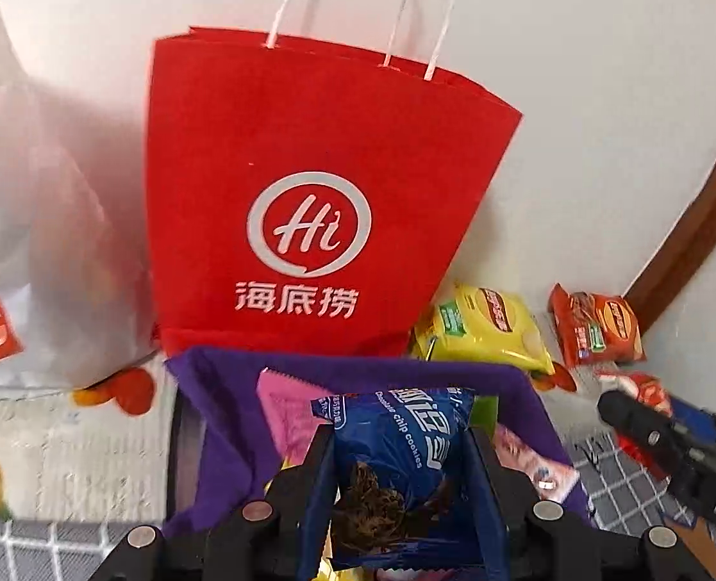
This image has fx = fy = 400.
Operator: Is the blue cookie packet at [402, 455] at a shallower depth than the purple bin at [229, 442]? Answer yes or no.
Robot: Yes
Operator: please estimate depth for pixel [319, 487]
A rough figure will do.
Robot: 83 mm
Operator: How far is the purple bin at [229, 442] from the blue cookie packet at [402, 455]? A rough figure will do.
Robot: 208 mm
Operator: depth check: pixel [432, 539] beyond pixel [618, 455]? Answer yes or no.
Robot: No
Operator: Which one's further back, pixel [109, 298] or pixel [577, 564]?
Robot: Pixel [109, 298]
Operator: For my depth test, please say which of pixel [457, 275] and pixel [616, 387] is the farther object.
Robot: Pixel [457, 275]
